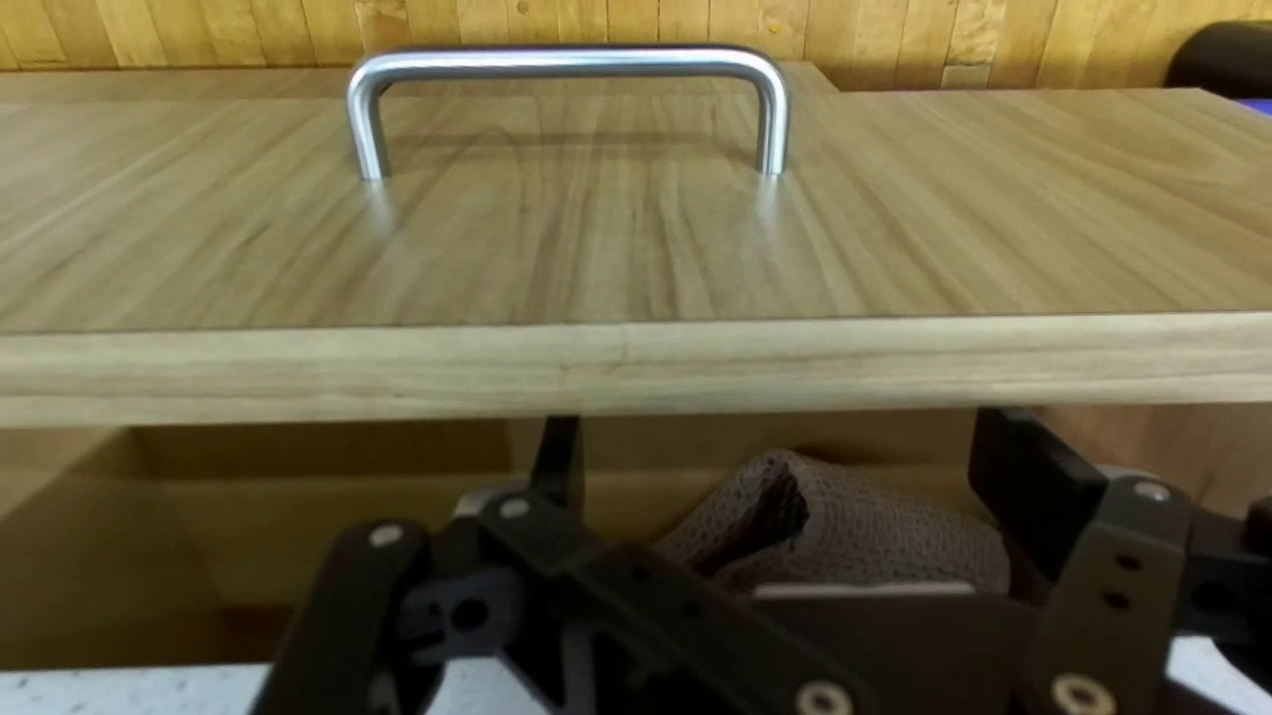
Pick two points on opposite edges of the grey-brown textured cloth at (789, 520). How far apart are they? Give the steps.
Actual size ≈ 12.2 cm
Endpoints: (684, 520), (980, 521)
Size in the image = √((980 - 684)² + (521 - 520)²) = 296 px
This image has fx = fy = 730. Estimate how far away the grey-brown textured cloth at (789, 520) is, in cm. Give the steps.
Distance = focal length · actual size / size in the image = 730 · 12.2 / 296 = 30.1 cm
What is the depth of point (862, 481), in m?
0.289
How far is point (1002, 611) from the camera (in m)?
0.094
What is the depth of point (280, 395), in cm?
13.0
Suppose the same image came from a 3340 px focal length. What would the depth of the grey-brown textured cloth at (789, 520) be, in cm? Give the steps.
Distance = focal length · actual size / size in the image = 3340 · 12.2 / 296 = 137.7 cm
